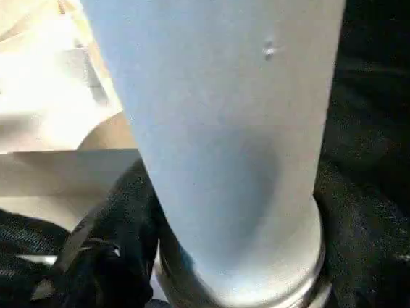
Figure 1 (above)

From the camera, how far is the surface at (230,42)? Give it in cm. I'd say 3.7 centimeters.
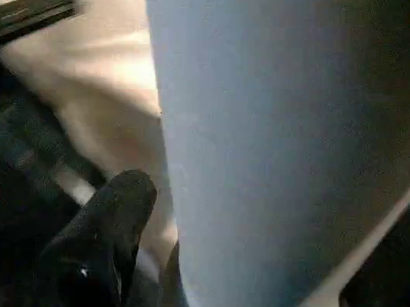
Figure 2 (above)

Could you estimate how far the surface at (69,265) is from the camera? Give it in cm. Approximately 6.6 centimeters.
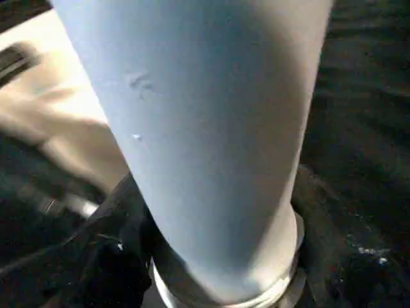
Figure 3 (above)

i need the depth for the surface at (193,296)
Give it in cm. About 8.1 centimeters from the camera.
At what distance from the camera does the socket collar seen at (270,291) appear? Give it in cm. Estimated at 8.1 centimeters.
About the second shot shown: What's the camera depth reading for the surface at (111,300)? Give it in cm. Close to 6.9 centimeters.
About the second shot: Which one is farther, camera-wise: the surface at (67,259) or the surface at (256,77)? It would be the surface at (67,259).
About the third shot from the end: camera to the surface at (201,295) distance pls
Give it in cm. It's about 8.3 centimeters away.
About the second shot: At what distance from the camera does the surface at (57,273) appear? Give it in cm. It's about 6.4 centimeters away.
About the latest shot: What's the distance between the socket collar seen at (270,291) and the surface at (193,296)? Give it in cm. Best guess: 2.5 centimeters.
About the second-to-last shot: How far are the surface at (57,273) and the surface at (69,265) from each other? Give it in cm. Estimated: 0.3 centimeters.
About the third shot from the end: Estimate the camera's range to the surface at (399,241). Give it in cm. Approximately 6.0 centimeters.
